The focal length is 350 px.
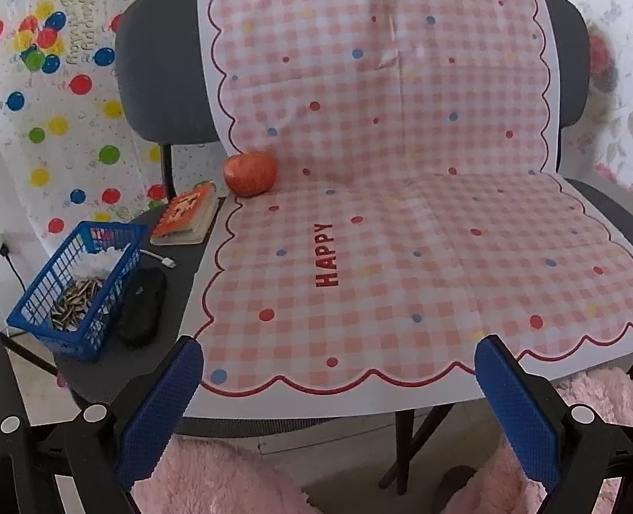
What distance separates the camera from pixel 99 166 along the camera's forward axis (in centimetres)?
62.0

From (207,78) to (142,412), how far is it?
49.3 centimetres

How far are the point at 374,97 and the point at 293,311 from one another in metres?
0.34

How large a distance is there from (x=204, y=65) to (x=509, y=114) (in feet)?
1.63

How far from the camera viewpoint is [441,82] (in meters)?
0.46

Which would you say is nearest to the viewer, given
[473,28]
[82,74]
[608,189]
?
[473,28]

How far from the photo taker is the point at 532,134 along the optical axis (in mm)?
498

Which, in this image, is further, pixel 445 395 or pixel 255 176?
pixel 255 176

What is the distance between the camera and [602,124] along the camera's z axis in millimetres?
569

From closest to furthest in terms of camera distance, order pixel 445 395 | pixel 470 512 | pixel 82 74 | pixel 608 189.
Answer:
pixel 445 395 < pixel 470 512 < pixel 82 74 < pixel 608 189

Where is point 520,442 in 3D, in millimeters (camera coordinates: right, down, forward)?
(52, 49, 70)

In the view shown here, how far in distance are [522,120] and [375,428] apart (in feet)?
2.19

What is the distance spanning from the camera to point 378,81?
0.45 metres

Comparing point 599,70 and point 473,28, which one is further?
point 599,70

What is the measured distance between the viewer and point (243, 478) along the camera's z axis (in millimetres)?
240

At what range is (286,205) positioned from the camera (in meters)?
0.48

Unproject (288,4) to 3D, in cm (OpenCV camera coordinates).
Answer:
(-4.5, -35.7, 39.7)

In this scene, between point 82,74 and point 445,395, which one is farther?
point 82,74

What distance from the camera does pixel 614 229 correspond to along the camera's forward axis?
375 millimetres

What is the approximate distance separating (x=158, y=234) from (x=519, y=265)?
44.9 centimetres

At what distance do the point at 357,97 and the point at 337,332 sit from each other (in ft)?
1.11

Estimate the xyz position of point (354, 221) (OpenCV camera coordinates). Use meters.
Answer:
(0.047, -0.043, 0.422)

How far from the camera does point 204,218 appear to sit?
452mm
